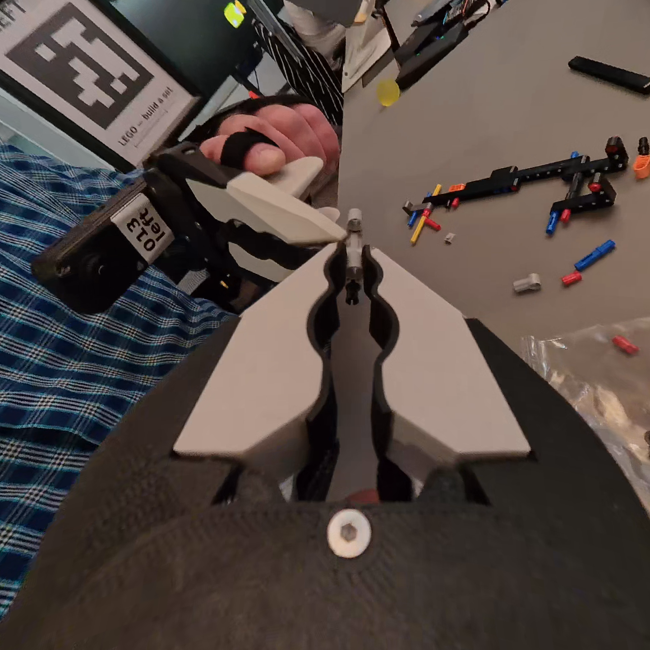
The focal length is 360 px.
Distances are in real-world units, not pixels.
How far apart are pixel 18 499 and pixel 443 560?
25.3cm

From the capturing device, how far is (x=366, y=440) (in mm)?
276

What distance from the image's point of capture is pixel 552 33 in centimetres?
33.2

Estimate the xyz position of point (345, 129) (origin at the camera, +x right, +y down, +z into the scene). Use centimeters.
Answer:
(4.5, -41.2, 71.4)

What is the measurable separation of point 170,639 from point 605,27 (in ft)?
1.54

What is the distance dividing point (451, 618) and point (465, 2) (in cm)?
82.1

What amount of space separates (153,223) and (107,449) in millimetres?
218

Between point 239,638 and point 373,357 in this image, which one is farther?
point 373,357

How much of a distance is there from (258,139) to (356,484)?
23.0 centimetres

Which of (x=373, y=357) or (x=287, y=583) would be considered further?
(x=373, y=357)

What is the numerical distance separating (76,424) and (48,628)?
0.755 ft

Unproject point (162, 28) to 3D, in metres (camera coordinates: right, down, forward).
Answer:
(-1.419, -2.617, 3.024)

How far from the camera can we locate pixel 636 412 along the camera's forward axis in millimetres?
160

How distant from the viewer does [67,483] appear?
235 millimetres

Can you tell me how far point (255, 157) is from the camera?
0.616 feet

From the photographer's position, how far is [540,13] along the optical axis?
0.37 metres

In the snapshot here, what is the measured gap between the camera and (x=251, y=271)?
22.9 cm

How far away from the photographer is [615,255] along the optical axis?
195 mm

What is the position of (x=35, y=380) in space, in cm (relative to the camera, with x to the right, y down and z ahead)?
(-18.6, 3.3, 25.9)

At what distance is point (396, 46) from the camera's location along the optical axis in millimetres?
792
